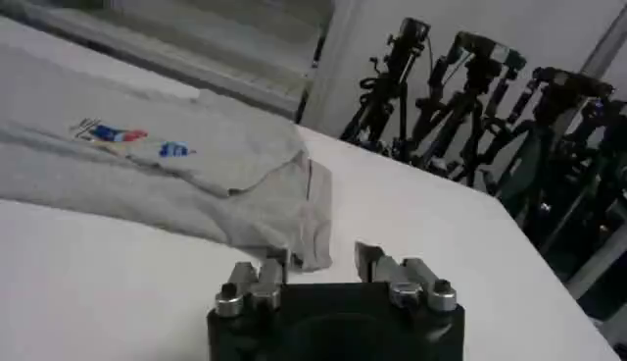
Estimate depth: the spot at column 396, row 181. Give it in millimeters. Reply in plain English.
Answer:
The spot at column 396, row 181 has a depth from the camera of 559 mm.
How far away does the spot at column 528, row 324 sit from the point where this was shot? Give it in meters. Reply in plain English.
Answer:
The camera is separated from the spot at column 528, row 324 by 0.344 m.
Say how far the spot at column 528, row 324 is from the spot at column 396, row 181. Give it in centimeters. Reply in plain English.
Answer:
The spot at column 528, row 324 and the spot at column 396, row 181 are 28.0 cm apart.
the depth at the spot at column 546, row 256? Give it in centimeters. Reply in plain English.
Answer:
The spot at column 546, row 256 lies at roughly 118.2 cm from the camera.
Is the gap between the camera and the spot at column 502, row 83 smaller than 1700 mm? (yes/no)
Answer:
Yes
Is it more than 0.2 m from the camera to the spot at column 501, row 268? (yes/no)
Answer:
Yes
